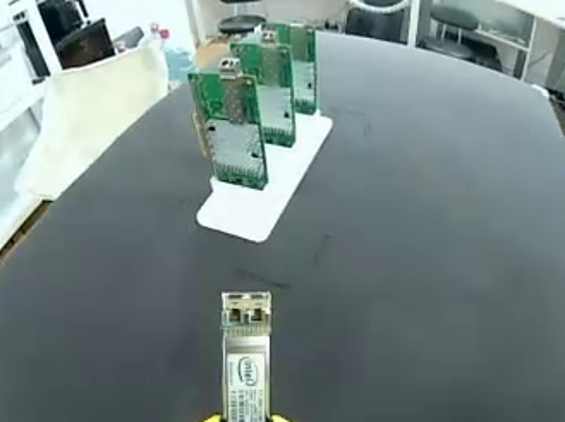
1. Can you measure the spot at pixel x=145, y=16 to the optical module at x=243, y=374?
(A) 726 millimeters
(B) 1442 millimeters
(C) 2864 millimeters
C
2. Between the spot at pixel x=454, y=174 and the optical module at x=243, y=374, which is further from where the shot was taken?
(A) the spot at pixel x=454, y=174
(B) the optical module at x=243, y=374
A
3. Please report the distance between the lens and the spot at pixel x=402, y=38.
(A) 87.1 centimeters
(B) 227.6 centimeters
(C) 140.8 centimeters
B
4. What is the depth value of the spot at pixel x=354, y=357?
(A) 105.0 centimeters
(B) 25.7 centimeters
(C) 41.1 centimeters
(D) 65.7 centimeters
B
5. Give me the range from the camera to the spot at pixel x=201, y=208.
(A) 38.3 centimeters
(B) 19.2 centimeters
A
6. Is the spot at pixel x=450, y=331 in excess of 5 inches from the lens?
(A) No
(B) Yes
B
